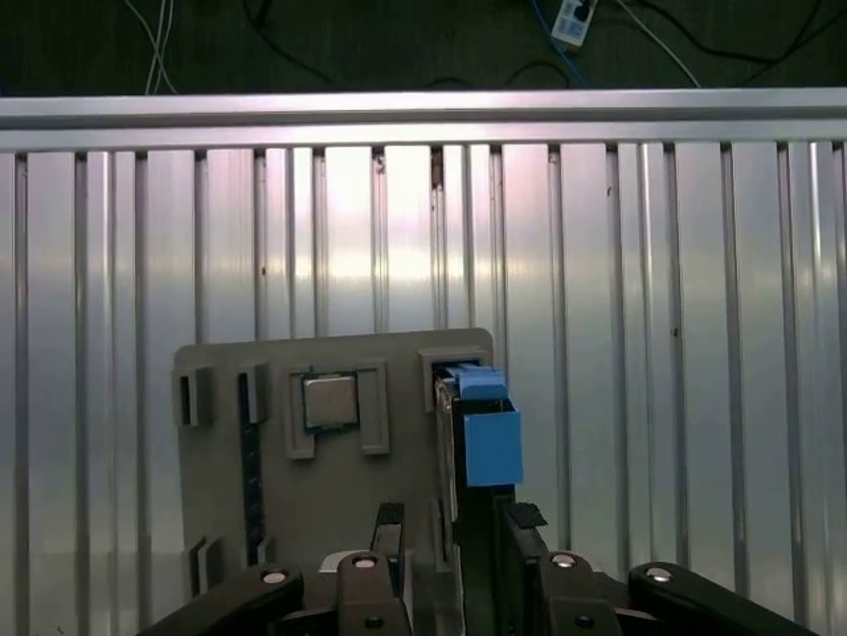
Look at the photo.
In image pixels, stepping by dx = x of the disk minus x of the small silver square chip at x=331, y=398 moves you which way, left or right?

Right.

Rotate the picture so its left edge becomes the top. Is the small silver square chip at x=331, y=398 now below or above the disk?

Above.

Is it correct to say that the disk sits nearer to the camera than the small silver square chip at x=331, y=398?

Yes.

